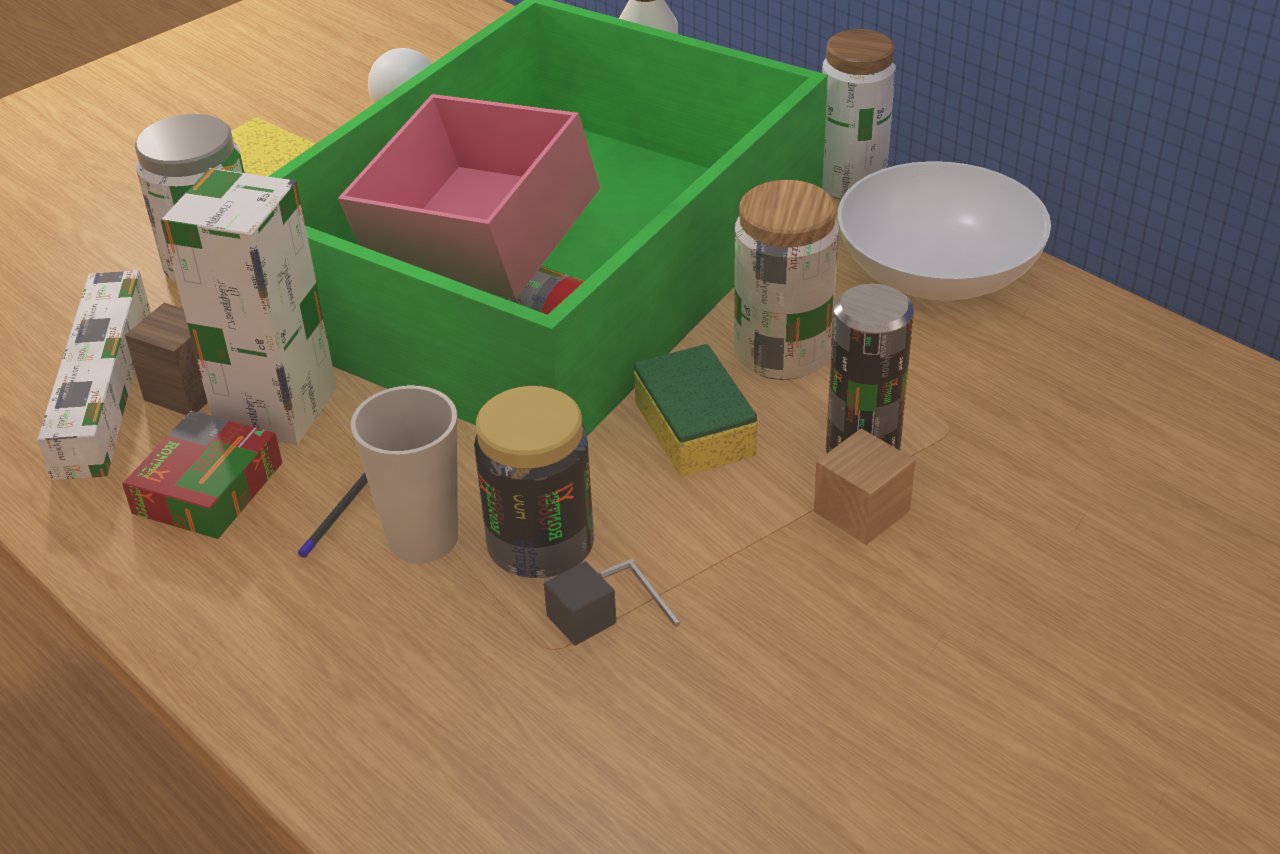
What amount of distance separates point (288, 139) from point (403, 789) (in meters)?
0.719

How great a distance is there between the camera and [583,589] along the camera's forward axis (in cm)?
104.5

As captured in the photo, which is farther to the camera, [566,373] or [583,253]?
[583,253]

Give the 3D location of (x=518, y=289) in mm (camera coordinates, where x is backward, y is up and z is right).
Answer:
(-1225, 102, -90)

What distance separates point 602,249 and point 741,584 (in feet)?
1.311

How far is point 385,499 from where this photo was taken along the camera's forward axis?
3.517 feet

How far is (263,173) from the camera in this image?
1442 millimetres

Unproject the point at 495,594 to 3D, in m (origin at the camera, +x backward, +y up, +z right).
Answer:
(-1.089, -0.111, -0.096)

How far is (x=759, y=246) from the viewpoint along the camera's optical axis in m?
1.175

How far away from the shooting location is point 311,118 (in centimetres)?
157.2

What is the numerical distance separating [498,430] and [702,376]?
0.209m

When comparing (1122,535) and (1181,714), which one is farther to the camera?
(1122,535)

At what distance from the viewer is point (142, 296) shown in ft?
4.338

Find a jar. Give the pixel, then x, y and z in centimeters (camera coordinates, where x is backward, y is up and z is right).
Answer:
(534, 481), at (-103.4, -3.4, -6.6)

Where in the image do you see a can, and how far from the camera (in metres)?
(869, 364), 1.097 metres

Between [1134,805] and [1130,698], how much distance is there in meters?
0.080

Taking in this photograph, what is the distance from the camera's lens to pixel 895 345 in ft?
3.576

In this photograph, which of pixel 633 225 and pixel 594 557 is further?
pixel 633 225

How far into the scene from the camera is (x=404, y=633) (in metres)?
1.067
